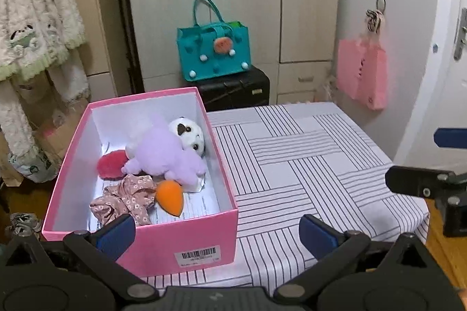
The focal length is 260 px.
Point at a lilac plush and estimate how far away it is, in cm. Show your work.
Pixel: (159, 154)
Edge pixels: (138, 143), (191, 185)
Size in the image = √((191 - 138)² + (185 - 143)²) = 68 px
Physical size ≈ 9.9 cm
Depth = focal length · physical size / size in the image = 260 · 9.9 / 68 = 37.9 cm
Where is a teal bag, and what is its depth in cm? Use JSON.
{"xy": [216, 49], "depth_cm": 94.3}
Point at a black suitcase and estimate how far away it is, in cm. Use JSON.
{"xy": [246, 89], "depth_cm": 106.0}
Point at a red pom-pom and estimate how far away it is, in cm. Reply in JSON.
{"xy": [109, 165], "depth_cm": 40.6}
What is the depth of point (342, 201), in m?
0.370
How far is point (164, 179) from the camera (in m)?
0.376
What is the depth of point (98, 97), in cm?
127.5
